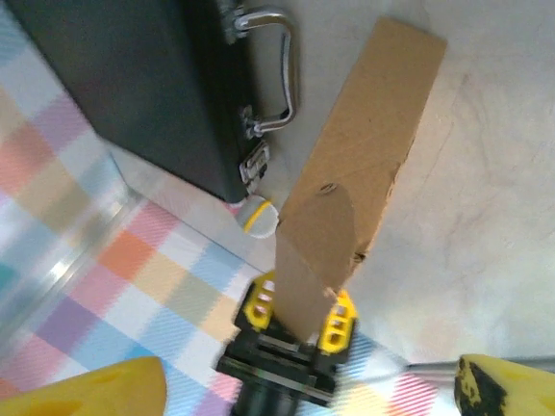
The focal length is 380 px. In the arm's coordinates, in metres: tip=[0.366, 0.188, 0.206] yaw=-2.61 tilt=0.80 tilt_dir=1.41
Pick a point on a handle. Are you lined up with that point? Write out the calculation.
Handle: at (262, 16)
Where the gripper would land if lowered straight down: (536, 3)
Error right in the image ~ -0.142 m
Error up in the image ~ -0.036 m
Image right, in the arm's axes = (cos(yaw), sin(yaw)) = (cos(-2.61), sin(-2.61)) = (-0.862, -0.507)
Image up, in the arm's axes = (-sin(yaw), cos(yaw)) = (0.507, -0.862)
Move = error right * image right + error up * image up = -0.142 * (-0.862, -0.507) + (-0.036) * (0.507, -0.862) = (0.104, 0.103) m
New position = tip + move = (0.366, 0.188) + (0.104, 0.103) = (0.470, 0.291) m
Length of the move = sqrt(0.104**2 + 0.103**2) = 0.146 m
Lined up (within 0.02 m)? 0.146 >= 0.02, so no
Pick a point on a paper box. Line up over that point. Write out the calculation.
Paper box: at (337, 202)
Where the gripper would land if lowered straight down: (536, 3)
Error right in the image ~ -0.034 m
Error up in the image ~ -0.044 m
Image right, in the arm's axes = (cos(yaw), sin(yaw)) = (cos(-2.61), sin(-2.61)) = (-0.862, -0.507)
Image up, in the arm's axes = (-sin(yaw), cos(yaw)) = (0.507, -0.862)
Move = error right * image right + error up * image up = -0.034 * (-0.862, -0.507) + (-0.044) * (0.507, -0.862) = (0.007, 0.055) m
New position = tip + move = (0.366, 0.188) + (0.007, 0.055) = (0.373, 0.243) m
Length of the move = sqrt(0.007**2 + 0.055**2) = 0.055 m
Lined up to begin with (within 0.02 m)? 0.055 >= 0.02, so no
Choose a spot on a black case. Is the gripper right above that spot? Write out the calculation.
Black case: at (152, 71)
Where the gripper would land if lowered straight down: (536, 3)
Error right in the image ~ -0.209 m
Error up in the image ~ -0.072 m
Image right, in the arm's axes = (cos(yaw), sin(yaw)) = (cos(-2.61), sin(-2.61)) = (-0.862, -0.507)
Image up, in the arm's axes = (-sin(yaw), cos(yaw)) = (0.507, -0.862)
Move = error right * image right + error up * image up = -0.209 * (-0.862, -0.507) + (-0.072) * (0.507, -0.862) = (0.144, 0.168) m
New position = tip + move = (0.366, 0.188) + (0.144, 0.168) = (0.510, 0.356) m
Length of the move = sqrt(0.144**2 + 0.168**2) = 0.221 m
Lined up (within 0.02 m)? 0.221 >= 0.02, so no
